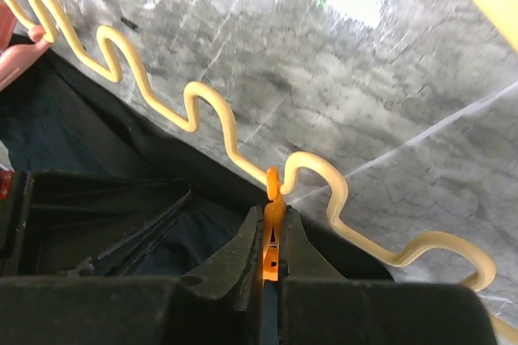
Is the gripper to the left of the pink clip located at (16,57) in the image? No
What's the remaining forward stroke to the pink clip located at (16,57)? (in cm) Roughly 9.0 cm.
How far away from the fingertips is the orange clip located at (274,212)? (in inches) 0.7 in away.
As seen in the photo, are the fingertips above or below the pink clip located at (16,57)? The fingertips appear below the pink clip located at (16,57) in the photo.
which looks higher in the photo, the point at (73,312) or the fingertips In the photo, the fingertips appear higher than the point at (73,312).
